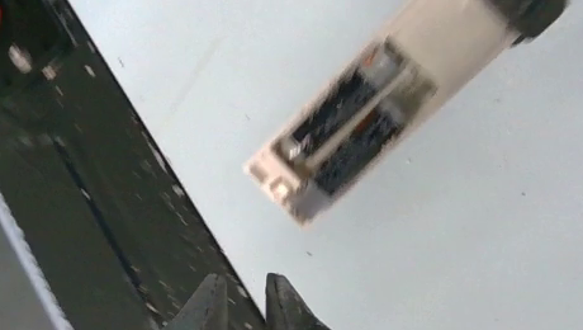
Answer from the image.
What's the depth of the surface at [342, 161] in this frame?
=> Close to 16.5cm.
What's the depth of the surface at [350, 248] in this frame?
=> Close to 31.7cm.
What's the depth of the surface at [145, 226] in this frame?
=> Close to 34.9cm.
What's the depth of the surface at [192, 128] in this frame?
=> Close to 35.3cm.
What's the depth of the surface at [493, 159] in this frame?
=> Close to 30.7cm.
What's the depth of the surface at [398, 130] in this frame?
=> Close to 16.2cm.
